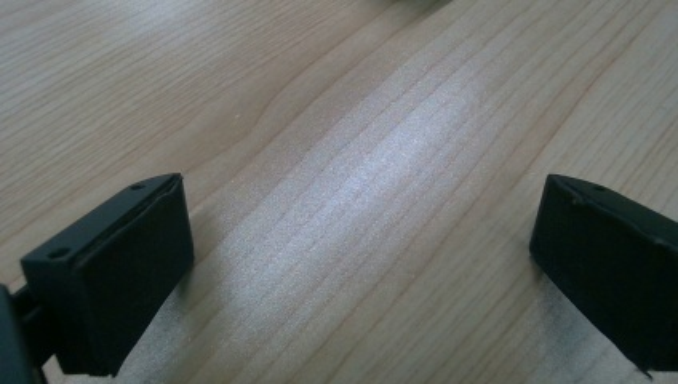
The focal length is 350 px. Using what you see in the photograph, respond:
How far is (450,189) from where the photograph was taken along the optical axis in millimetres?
105

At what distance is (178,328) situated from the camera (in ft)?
0.291

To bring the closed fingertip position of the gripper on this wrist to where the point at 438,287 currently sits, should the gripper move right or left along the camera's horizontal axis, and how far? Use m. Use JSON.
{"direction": "right", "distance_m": 0.017}

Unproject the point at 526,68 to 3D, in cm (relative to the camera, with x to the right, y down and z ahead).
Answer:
(6.7, -4.4, 12.3)

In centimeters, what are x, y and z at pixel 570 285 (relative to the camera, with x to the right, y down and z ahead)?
(5.1, 2.0, 7.5)

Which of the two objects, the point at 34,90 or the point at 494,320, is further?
the point at 34,90

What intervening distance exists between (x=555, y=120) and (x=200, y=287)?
122 millimetres

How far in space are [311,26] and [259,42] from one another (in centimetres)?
2.0

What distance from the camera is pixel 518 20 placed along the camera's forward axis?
0.433 ft

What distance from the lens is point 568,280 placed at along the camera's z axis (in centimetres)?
7.6

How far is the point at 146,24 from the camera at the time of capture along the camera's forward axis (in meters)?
0.129

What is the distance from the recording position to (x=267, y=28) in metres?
0.129

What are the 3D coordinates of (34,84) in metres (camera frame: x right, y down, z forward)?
(-0.104, -0.037, 0.118)

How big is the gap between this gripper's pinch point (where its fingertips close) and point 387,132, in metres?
0.022

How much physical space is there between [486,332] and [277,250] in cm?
5.9

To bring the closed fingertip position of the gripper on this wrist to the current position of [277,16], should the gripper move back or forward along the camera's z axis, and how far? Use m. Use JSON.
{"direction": "forward", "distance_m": 0.019}

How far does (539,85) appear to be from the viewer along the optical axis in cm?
12.0

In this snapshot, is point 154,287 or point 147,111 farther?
point 147,111

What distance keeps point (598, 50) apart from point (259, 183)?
132 millimetres

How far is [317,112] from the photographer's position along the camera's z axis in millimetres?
115

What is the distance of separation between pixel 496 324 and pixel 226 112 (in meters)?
0.102

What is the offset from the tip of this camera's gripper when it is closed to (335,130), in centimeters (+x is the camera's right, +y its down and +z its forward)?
(-1.1, -2.2, 0.0)

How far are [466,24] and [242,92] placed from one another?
0.286ft

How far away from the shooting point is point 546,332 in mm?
90

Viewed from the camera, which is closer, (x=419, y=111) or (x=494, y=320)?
(x=494, y=320)
